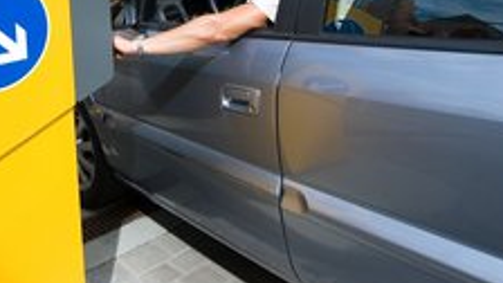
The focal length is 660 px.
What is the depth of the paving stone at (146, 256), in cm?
312.3
